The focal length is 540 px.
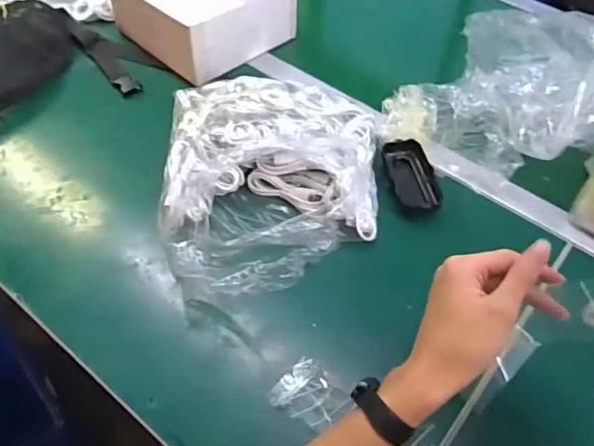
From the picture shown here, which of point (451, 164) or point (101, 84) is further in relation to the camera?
point (101, 84)

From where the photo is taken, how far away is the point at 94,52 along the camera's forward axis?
0.816 m

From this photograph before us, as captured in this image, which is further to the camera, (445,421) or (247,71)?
(247,71)

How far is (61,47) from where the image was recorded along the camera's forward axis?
0.806 m

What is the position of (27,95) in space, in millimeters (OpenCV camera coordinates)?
(-381, -181, 779)

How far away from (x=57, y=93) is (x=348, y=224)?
18.68 inches

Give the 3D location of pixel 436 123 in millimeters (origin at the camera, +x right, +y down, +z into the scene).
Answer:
(186, -131, 701)

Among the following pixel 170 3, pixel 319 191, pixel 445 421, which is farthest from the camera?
pixel 170 3

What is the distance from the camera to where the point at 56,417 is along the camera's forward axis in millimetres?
1050

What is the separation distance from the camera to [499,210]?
646 millimetres

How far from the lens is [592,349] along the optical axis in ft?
1.693

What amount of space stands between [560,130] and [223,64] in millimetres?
449

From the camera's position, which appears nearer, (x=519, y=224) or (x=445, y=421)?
(x=445, y=421)

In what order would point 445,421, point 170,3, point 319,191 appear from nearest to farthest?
point 445,421
point 319,191
point 170,3

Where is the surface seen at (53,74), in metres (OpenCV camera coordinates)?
(-0.351, -0.214, 0.791)

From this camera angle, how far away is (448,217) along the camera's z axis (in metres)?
0.670

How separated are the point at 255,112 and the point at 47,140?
328 millimetres

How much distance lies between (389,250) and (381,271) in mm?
26

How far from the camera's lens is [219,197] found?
0.643 meters

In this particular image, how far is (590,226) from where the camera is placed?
58.8 cm

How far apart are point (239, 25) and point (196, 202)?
29.5 centimetres

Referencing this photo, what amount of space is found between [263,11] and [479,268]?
0.543 meters

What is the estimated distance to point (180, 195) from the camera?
1.978 feet
